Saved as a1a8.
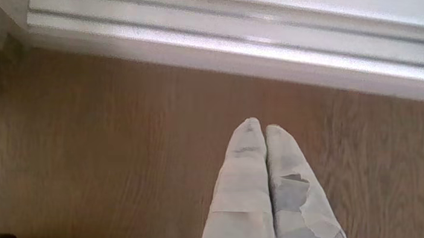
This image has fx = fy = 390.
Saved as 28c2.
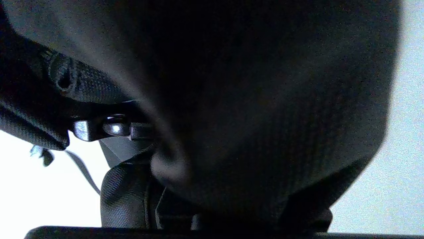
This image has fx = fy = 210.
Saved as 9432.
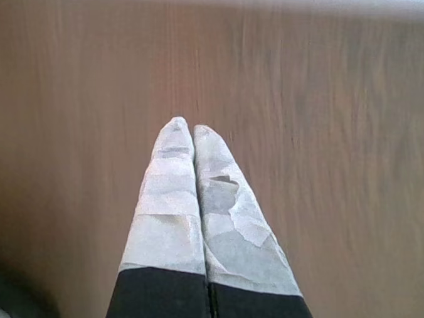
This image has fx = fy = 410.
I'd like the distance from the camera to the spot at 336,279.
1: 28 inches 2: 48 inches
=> 1
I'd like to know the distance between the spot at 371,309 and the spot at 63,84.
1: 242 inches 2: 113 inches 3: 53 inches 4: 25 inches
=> 4
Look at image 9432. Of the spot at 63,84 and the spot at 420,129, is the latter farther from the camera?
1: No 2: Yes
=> 2
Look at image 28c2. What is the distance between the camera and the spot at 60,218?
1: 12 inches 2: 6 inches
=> 1
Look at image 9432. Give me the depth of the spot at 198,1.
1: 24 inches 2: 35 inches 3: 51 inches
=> 1
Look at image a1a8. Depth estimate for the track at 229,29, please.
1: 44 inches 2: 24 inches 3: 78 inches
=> 2
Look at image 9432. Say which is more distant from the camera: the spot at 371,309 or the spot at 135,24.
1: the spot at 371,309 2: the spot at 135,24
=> 1
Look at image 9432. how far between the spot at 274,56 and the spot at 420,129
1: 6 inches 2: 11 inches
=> 2
